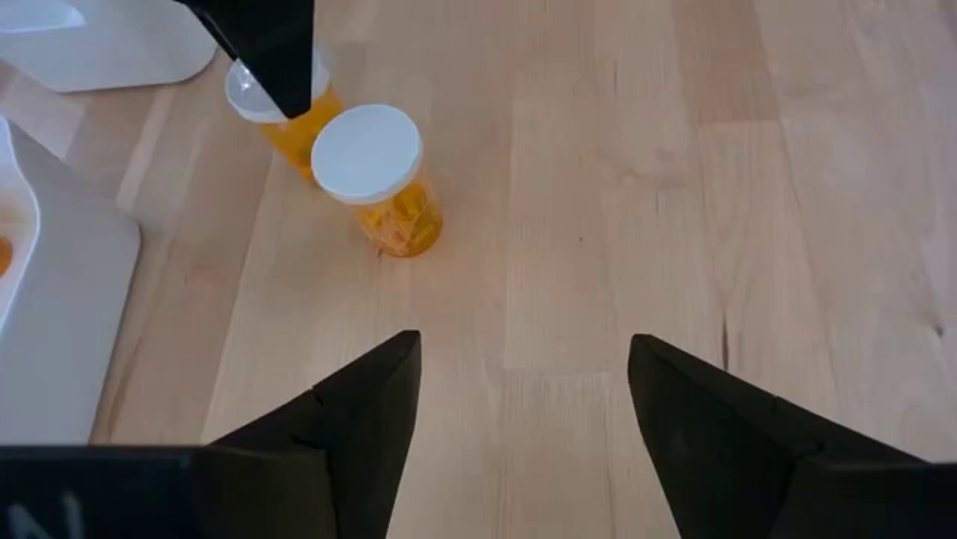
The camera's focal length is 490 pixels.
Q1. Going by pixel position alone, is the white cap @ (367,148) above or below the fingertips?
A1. above

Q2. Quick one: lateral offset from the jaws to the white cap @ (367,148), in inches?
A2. left 2.3 inches

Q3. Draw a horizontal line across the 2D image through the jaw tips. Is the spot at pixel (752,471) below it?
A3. yes

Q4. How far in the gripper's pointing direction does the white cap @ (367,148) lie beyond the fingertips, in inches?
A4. 4.1 inches

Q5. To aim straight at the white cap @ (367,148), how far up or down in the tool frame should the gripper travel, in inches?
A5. up 1.4 inches

